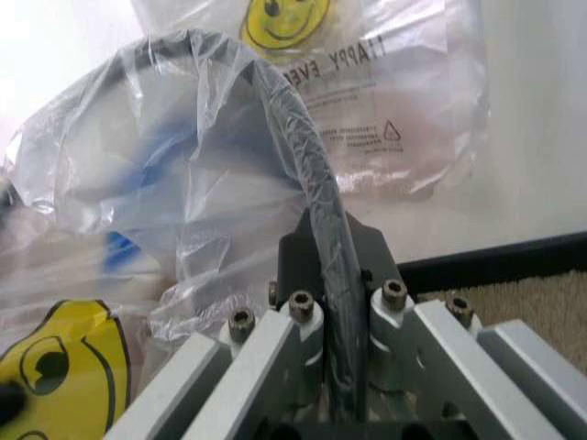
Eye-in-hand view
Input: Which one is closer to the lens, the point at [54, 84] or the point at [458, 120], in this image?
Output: point at [458, 120]
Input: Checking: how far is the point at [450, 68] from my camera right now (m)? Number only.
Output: 0.26
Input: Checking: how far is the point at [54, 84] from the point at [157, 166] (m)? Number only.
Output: 0.48
